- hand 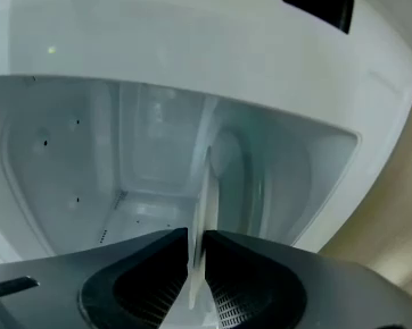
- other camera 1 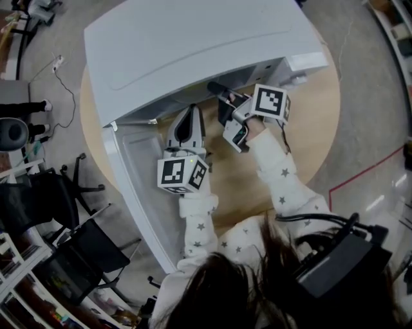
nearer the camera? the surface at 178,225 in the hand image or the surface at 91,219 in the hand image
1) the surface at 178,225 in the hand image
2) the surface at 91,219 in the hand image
2) the surface at 91,219 in the hand image

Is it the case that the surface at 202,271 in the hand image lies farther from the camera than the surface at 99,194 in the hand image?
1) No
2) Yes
1) No

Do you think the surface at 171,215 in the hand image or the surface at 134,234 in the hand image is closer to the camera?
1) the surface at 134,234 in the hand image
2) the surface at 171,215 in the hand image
1) the surface at 134,234 in the hand image

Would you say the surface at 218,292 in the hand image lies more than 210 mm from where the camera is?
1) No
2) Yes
1) No

